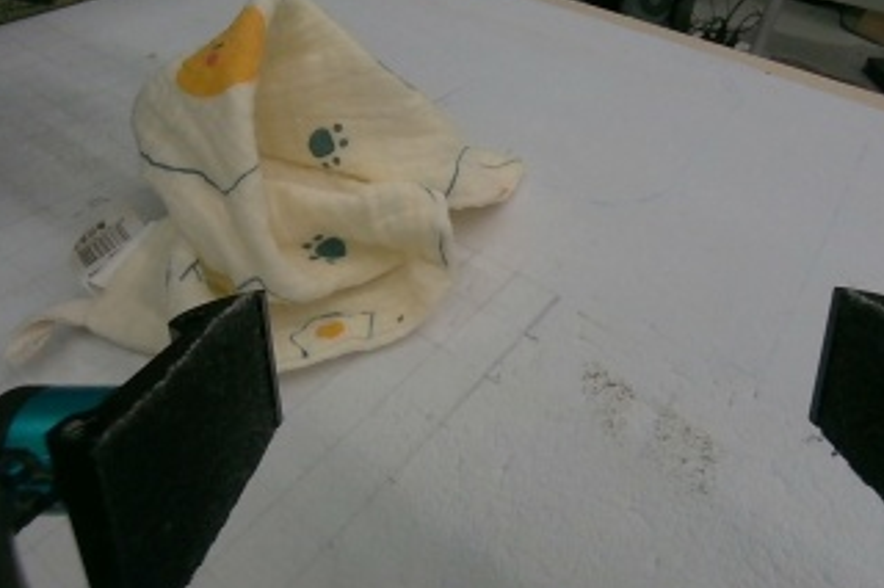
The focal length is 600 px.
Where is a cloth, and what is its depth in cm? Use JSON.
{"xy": [310, 169], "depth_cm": 21.6}
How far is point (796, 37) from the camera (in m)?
2.124
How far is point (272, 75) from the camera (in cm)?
20.2
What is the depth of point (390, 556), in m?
0.158
